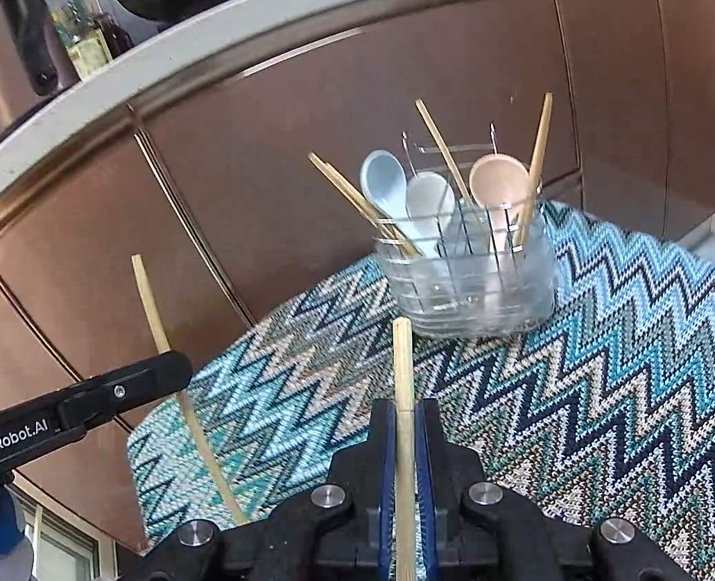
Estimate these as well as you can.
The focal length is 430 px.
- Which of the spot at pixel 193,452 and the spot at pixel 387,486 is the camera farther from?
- The spot at pixel 193,452
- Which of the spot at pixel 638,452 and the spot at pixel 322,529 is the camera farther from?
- The spot at pixel 638,452
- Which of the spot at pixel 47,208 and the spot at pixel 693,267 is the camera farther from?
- The spot at pixel 47,208
